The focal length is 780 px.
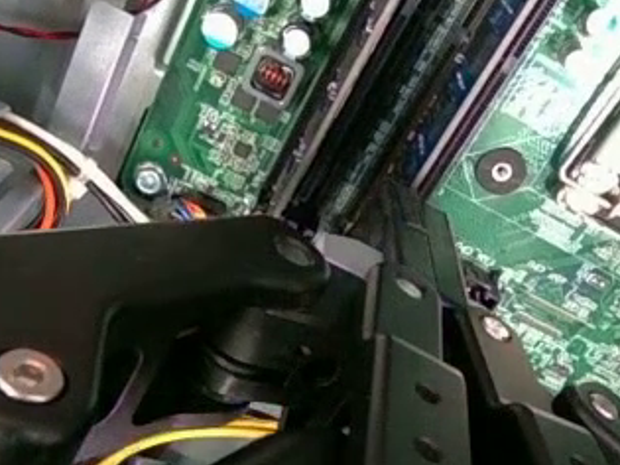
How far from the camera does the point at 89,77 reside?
19.1 cm

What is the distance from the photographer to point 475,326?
0.130 m

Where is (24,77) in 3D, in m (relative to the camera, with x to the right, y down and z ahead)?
(-0.071, -0.038, 0.201)

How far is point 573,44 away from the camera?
0.564 feet

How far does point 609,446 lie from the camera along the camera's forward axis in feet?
0.366

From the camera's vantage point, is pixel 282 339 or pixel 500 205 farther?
pixel 500 205

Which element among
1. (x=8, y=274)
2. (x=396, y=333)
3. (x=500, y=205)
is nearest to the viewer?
(x=8, y=274)

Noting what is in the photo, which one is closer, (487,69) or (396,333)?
(396,333)

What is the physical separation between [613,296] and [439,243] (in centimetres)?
7.2

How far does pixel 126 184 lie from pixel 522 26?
100 mm

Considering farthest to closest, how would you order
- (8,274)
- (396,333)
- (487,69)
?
1. (487,69)
2. (396,333)
3. (8,274)

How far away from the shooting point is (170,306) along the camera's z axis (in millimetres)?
99

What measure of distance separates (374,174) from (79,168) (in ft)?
0.225

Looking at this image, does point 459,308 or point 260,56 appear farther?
point 260,56

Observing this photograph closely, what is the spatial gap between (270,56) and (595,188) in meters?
0.082

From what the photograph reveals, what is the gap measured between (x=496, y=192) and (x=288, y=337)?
0.094 metres

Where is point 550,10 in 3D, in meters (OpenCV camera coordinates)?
(0.051, -0.047, 0.165)

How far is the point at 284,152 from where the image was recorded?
17.9 centimetres

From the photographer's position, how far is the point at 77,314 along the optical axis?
86 mm

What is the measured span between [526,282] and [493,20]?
6.9 centimetres

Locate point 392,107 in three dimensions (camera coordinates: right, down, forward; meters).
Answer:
(0.019, -0.028, 0.178)

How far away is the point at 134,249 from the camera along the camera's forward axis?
102 millimetres

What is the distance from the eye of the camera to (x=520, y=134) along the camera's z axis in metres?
0.183
